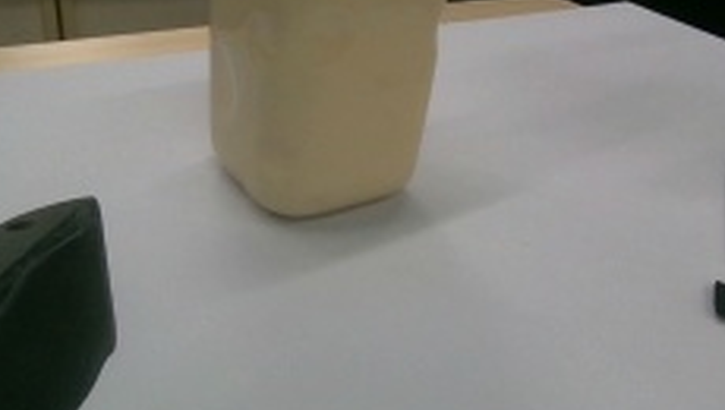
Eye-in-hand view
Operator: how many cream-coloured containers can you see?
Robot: there's just one cream-coloured container in view.
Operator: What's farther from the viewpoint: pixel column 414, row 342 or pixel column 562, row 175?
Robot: pixel column 562, row 175
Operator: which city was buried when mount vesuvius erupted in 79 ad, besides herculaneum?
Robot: pompeii was buried by that eruption too.
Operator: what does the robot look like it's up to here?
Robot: it seems to be reaching toward a cream container, maybe to pick it up, though one photo can't say for sure.
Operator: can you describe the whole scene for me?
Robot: a cream container with rounded corners stands on a pale grey-white surface, with its top cut off by the edge of the photo. dark gripper parts poke in at the left and right edges. there's a strip of light wood colour along the back.
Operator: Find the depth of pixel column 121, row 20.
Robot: 59in
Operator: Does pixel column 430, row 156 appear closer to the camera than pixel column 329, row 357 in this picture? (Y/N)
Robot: N
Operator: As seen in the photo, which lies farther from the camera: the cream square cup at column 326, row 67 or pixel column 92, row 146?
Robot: pixel column 92, row 146
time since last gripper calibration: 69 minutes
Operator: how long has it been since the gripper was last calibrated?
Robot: it's been 69 minutes since the last gripper calibration.
